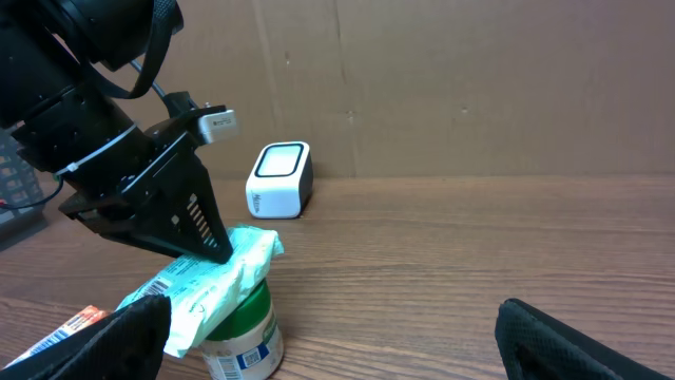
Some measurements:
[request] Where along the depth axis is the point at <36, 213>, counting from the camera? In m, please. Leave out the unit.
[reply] 0.619
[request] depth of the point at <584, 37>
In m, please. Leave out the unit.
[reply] 0.465
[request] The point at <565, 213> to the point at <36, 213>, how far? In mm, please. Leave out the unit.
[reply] 868
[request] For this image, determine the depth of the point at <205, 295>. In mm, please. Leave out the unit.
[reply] 234
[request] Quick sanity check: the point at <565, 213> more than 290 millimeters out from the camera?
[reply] yes
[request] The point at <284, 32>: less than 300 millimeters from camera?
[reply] no
